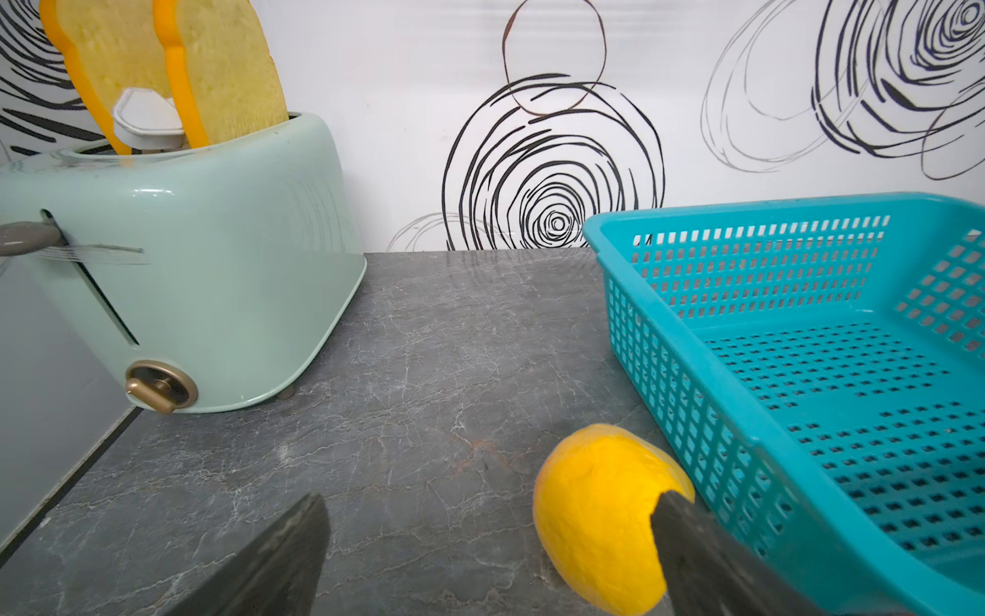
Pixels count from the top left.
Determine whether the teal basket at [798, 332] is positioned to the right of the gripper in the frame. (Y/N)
Y

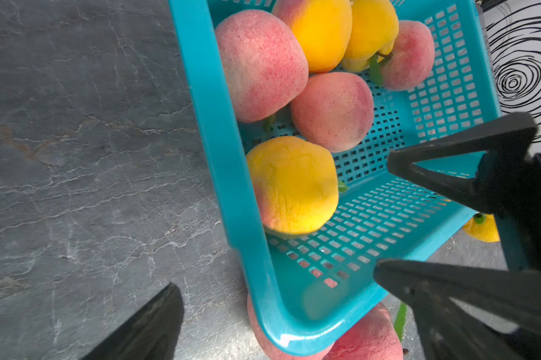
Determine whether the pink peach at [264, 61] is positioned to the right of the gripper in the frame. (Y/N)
N

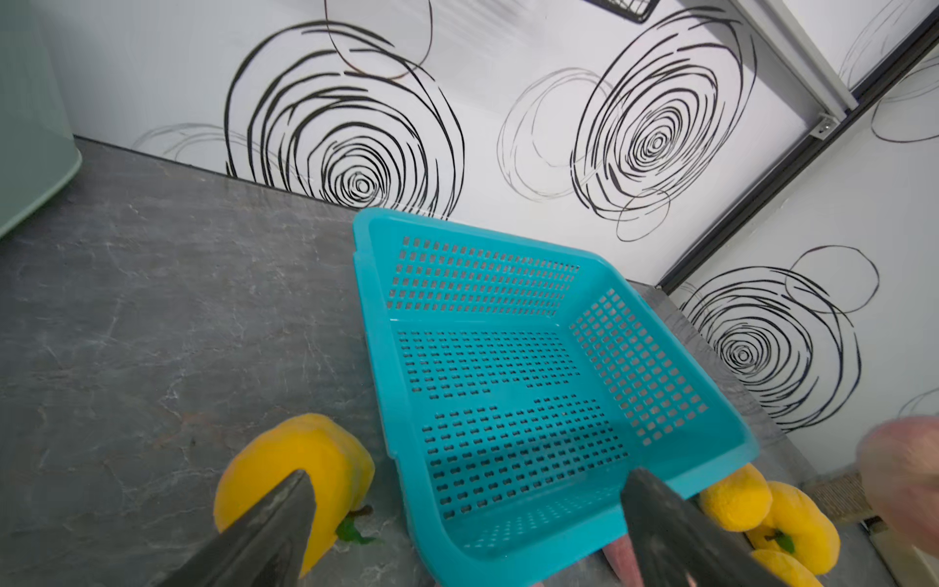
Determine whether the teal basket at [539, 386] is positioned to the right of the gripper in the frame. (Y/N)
Y

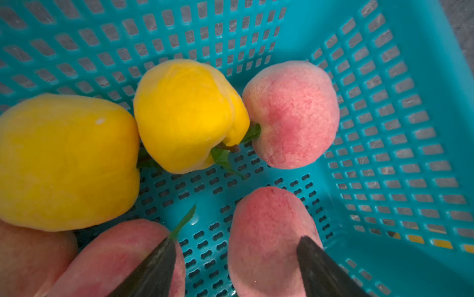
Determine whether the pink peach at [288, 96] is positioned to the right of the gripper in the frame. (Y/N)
Y

